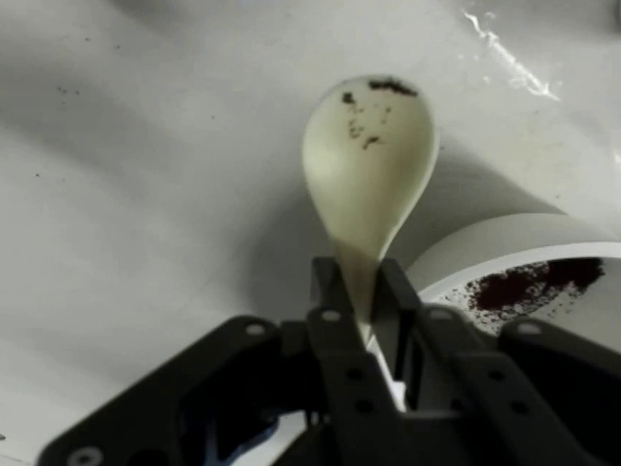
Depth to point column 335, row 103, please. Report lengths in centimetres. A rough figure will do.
15 centimetres

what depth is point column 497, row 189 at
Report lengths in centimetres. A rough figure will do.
25 centimetres

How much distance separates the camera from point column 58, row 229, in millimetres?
261 millimetres

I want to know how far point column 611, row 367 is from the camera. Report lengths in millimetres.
113 millimetres

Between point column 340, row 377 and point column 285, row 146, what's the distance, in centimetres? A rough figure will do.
15 centimetres

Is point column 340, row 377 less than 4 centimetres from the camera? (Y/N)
N

